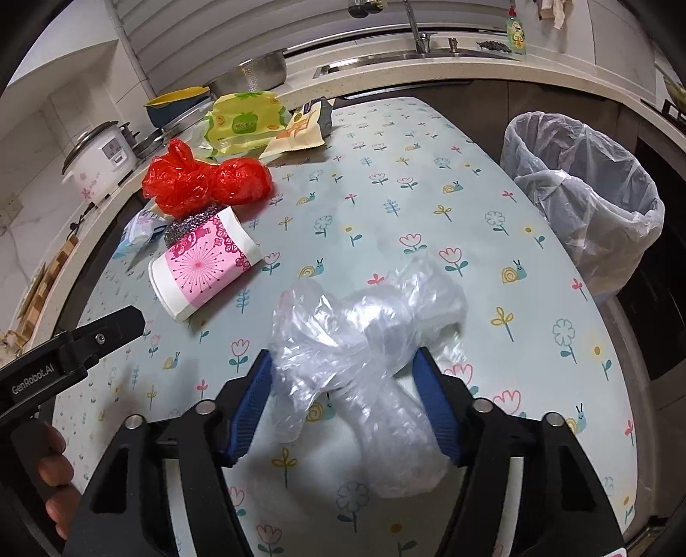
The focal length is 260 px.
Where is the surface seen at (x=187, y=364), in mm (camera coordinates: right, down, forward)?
(-119, 58, 170)

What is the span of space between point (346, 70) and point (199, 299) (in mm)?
590

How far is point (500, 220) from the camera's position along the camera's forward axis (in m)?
0.168

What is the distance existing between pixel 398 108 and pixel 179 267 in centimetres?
41.4

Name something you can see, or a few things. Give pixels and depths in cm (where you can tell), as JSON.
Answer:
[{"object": "green packet", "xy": [245, 122], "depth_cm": 34.1}, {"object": "table", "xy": [536, 300], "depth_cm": 12.6}, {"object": "clear plastic bag", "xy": [365, 343]}, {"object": "trash bin", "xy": [592, 197]}]

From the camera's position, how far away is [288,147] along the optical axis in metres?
0.304

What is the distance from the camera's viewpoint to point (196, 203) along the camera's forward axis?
22.6 cm

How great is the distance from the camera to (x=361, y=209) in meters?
0.214

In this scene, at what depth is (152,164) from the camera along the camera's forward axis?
0.208m

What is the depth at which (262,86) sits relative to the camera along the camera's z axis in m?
0.552

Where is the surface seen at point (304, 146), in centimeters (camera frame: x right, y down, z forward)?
(-4.9, -17.2, 28.9)

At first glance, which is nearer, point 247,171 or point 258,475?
point 258,475

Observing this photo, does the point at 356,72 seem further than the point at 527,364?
Yes

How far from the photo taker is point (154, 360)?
18.3 centimetres

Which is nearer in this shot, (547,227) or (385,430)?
(385,430)

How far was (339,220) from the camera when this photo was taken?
0.698ft

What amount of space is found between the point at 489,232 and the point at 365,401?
0.458 feet

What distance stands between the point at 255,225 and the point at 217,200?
0.050 m
